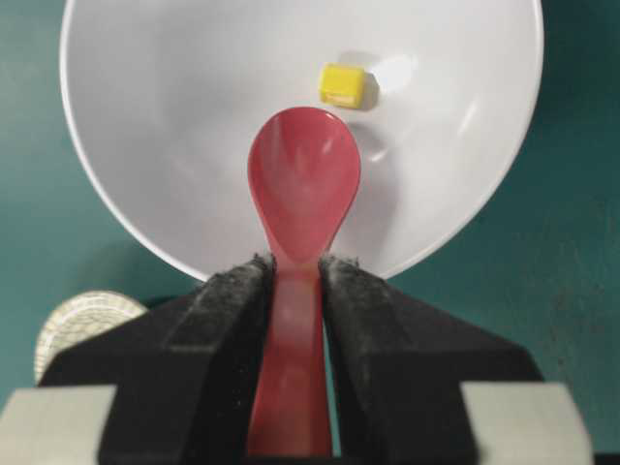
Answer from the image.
**Question:** How far from the camera would you say the spot at <163, 36> is? Measure in cm. Roughly is fine.
**Answer:** 23

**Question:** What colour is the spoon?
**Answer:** The spoon is red.

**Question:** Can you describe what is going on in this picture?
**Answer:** A dark gripper is holding a spoon over a round white bowl with a small piece inside it. The bowl rests on a dark green surface, and a pale round object with a textured rim is partly visible at the lower left.

**Question:** please estimate depth for the red spoon at pixel <302, 189>
Measure in cm. Roughly is fine.
**Answer:** 18

**Question:** how far apart the point at pixel <346, 86> and the spot at <163, 36>
Measure in cm. Roughly is fine.
**Answer:** 7

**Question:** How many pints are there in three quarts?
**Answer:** There are six pints in three quarts.

**Question:** Next: the spot at <140, 447> or the spot at <384, 124>, which is closer to the camera?
**Answer:** spot at <140, 447>

